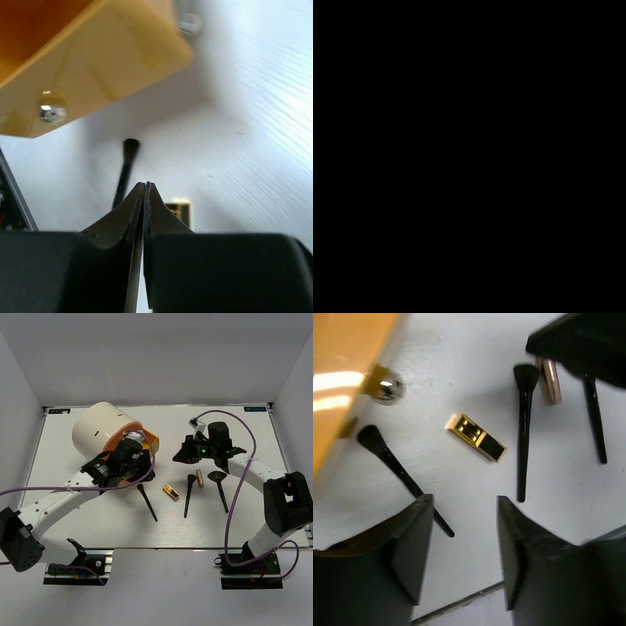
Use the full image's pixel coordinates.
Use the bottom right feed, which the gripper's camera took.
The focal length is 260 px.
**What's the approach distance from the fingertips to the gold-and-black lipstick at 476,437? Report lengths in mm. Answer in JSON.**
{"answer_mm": 149}

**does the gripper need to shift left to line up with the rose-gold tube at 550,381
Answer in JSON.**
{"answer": false}

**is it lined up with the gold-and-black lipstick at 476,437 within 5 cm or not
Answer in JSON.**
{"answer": false}

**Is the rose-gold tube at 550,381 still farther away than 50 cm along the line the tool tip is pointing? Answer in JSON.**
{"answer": false}

